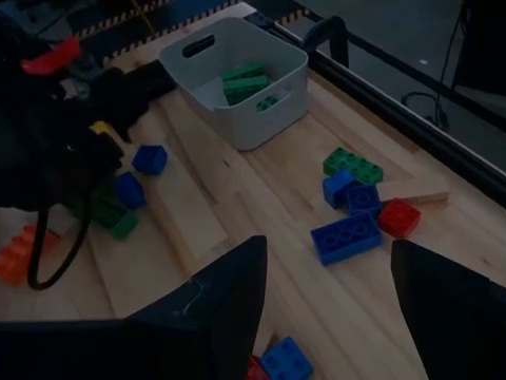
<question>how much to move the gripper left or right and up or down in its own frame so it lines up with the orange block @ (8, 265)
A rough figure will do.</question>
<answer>Left: 13 inches; down: 6 inches.</answer>
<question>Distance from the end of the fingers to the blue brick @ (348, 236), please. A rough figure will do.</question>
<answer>9 inches.</answer>
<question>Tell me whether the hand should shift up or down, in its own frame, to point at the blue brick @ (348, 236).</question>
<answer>Down.</answer>
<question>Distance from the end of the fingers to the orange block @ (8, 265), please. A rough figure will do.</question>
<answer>17 inches.</answer>
